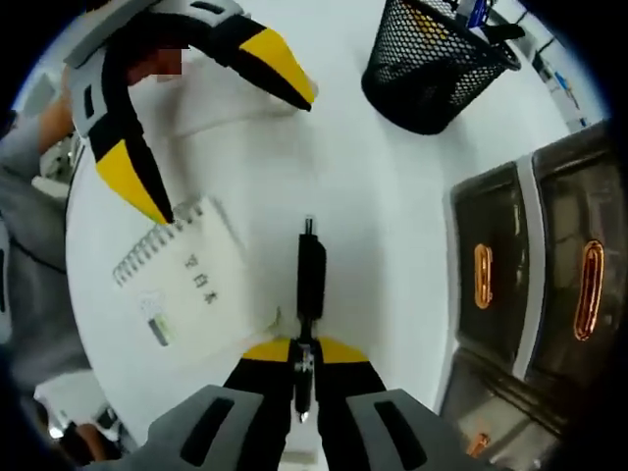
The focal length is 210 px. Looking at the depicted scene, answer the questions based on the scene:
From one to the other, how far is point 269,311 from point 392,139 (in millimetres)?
140

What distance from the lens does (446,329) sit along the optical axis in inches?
4.85

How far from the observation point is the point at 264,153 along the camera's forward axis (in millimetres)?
125

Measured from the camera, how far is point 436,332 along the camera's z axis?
0.123 m

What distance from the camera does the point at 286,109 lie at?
0.126 m

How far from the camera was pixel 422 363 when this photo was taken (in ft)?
0.403

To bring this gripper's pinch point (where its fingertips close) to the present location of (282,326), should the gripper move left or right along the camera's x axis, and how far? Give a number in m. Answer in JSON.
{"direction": "left", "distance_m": 0.028}

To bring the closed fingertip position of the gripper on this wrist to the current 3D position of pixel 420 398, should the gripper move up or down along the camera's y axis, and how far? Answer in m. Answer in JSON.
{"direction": "down", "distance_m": 0.080}

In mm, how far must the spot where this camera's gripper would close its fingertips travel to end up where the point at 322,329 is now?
5

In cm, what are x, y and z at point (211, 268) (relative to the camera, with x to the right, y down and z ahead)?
(-5.7, 1.5, 11.2)

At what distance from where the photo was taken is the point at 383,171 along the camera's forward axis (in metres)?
0.126

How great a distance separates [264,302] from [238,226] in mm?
49

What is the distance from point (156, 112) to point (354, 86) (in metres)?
0.179

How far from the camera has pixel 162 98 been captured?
12.7cm

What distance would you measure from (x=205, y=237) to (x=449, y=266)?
16.3 centimetres

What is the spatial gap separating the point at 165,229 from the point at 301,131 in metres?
0.111

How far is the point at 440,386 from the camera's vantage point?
120mm

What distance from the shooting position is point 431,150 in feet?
0.414

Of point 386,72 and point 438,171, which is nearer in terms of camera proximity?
point 386,72

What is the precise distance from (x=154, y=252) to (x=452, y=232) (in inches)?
8.04

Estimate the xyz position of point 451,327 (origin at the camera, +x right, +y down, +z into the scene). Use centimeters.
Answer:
(10.8, 6.4, 12.0)

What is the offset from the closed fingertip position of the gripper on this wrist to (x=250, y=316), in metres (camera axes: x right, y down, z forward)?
(-0.045, -0.012, -0.015)

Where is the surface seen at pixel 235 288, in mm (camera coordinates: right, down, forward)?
(-42, 27, 112)
